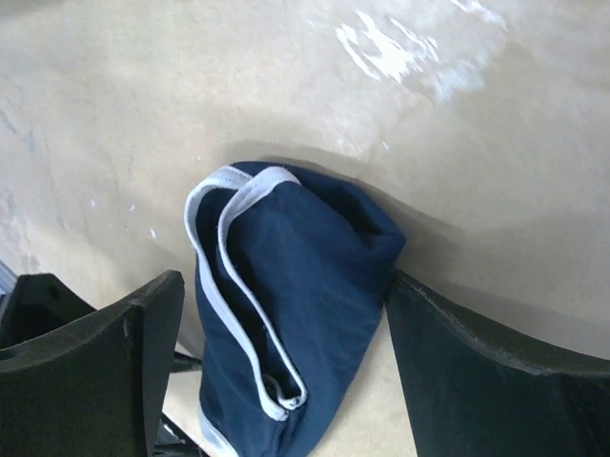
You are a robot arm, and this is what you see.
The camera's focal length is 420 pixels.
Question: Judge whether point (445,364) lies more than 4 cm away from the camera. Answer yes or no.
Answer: Yes.

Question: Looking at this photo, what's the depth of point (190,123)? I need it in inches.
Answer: About 7.3 in.

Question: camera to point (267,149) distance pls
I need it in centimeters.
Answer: About 16.4 cm.

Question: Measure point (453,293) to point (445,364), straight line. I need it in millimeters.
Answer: About 49 mm.

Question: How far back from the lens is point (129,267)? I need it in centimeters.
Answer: About 29.6 cm.

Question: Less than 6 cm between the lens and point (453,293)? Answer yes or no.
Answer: No.

